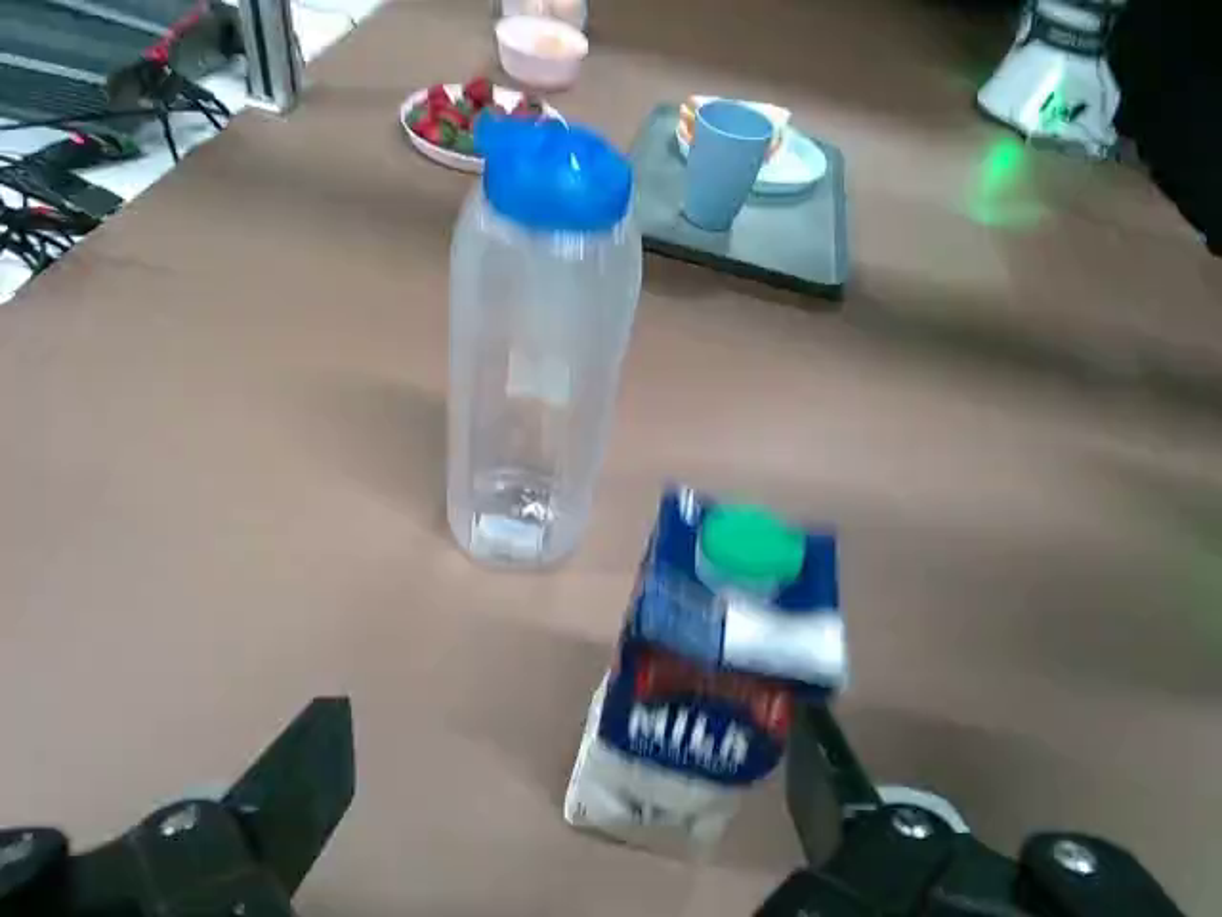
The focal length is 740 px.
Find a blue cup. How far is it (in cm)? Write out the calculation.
Pixel: (732, 142)
Opposite edges: (713, 229), (738, 104)
Size in the image = sqrt((738 - 713)**2 + (229 - 104)**2) = 127 px
True size ~ 12.0 cm
Depth = focal length * true size / size in the image = 740 * 12.0 / 127 = 69.9 cm
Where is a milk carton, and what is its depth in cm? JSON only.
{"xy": [732, 635], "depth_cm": 24.0}
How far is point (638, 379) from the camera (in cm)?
60.2
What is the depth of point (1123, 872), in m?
0.086
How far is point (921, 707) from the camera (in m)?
0.447
